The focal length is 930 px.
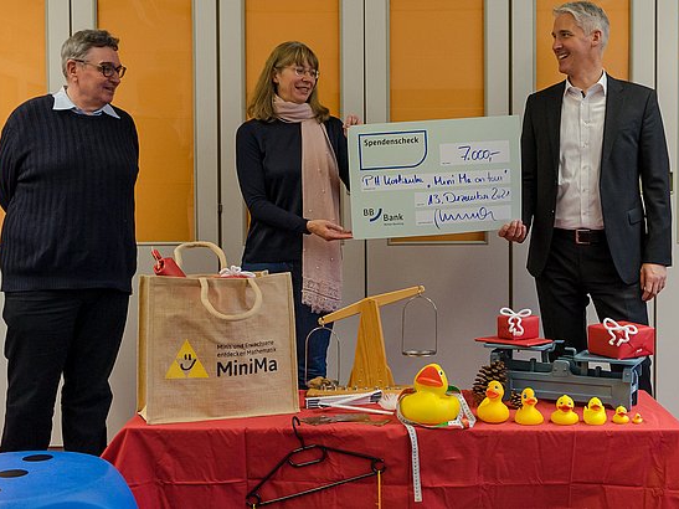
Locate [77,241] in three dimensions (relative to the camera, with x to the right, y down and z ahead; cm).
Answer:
(-78, -4, 276)

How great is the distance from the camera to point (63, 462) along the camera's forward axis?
76.5 inches

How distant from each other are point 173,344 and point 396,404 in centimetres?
56

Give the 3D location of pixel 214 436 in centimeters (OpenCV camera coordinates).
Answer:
(-29, 42, 214)

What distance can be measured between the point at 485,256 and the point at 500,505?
1.79 meters

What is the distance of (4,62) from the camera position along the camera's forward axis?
150 inches

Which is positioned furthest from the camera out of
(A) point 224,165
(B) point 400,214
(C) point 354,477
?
(A) point 224,165

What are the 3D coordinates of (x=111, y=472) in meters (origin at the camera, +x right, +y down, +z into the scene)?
(-0.47, 0.45, 1.91)

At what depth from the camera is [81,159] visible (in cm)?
278

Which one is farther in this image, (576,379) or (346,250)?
(346,250)

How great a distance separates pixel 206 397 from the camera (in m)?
2.22

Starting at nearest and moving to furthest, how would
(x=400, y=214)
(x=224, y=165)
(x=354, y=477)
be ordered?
(x=354, y=477)
(x=400, y=214)
(x=224, y=165)

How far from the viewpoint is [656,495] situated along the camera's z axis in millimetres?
2095

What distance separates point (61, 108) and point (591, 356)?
1704 mm

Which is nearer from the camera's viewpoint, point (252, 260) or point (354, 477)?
point (354, 477)

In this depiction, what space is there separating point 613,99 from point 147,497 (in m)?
1.90

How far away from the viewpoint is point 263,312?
226 centimetres

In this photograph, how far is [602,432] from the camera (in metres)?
2.10

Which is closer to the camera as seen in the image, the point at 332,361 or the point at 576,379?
the point at 576,379

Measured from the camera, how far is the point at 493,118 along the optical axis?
281 cm

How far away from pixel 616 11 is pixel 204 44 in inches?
66.5

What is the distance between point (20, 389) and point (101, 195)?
63 cm

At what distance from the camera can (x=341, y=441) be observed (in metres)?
2.12
